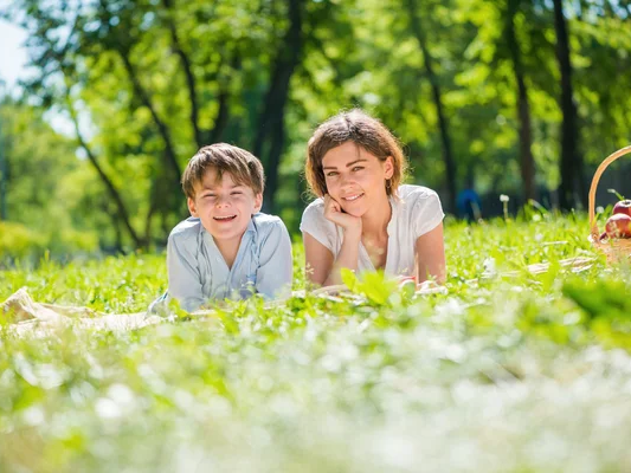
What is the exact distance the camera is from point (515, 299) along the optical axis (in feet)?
8.93

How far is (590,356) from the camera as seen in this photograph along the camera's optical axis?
6.90 ft

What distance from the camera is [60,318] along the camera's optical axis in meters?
3.77

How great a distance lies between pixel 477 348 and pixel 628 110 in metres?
19.5

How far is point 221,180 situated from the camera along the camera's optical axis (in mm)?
4806

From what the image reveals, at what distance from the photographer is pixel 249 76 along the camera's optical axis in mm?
18728

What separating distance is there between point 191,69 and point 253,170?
44.1 ft

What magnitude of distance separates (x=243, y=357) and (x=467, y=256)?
158 inches

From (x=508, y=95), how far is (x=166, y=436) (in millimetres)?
22286

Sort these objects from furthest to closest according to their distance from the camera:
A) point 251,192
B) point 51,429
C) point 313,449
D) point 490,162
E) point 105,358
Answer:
point 490,162 > point 251,192 > point 105,358 > point 51,429 > point 313,449

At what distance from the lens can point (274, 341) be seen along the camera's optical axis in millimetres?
2738

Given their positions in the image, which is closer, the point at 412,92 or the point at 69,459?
the point at 69,459

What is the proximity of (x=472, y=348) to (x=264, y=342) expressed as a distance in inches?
33.7

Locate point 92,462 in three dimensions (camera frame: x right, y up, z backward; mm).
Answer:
(-509, -518, -1786)

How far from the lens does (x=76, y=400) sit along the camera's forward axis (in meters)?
2.33

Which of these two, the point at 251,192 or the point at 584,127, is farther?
the point at 584,127

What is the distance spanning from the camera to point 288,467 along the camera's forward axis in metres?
1.63

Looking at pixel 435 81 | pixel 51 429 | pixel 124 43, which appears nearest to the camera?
pixel 51 429

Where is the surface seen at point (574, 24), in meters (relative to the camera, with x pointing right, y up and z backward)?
(6.12, 5.02, -18.48)

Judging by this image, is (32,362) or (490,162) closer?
(32,362)

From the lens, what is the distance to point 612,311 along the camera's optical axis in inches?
95.6

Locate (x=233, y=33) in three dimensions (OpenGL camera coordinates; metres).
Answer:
(-1.71, 4.24, -16.32)

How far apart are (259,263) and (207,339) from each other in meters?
2.06
